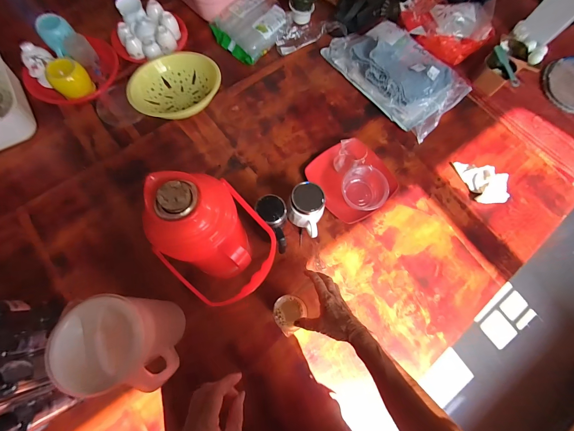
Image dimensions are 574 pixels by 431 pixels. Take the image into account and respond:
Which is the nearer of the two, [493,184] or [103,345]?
[103,345]

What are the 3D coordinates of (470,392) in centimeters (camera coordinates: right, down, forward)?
(84.2, 81.2, 119.6)

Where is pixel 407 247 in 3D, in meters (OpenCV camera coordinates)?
(0.305, 0.082, 0.661)

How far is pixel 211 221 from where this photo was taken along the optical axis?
35.3 cm

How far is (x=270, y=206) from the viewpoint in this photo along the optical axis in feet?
2.239

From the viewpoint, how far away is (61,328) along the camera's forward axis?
0.361m

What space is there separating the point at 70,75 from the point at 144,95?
19.8 centimetres

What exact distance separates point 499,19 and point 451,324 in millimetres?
1091

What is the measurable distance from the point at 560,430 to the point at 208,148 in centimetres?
169.4

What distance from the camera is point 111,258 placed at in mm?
626

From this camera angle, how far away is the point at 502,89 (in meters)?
0.818

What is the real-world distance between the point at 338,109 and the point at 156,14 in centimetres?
63.6

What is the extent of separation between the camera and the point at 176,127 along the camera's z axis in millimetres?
741

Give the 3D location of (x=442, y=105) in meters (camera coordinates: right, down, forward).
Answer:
(0.465, -0.329, 0.780)

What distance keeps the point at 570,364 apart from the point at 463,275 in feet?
2.798

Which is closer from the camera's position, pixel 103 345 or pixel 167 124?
pixel 103 345

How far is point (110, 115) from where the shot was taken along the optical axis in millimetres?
772

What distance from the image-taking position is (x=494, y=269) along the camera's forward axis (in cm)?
65.4

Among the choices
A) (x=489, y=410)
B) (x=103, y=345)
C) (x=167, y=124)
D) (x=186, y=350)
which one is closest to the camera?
(x=103, y=345)

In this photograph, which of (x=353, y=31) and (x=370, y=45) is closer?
(x=370, y=45)

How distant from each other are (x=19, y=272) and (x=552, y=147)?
4.826ft

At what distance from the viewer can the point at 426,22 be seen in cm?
82.5

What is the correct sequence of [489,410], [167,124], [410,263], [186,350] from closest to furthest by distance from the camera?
[186,350], [410,263], [167,124], [489,410]
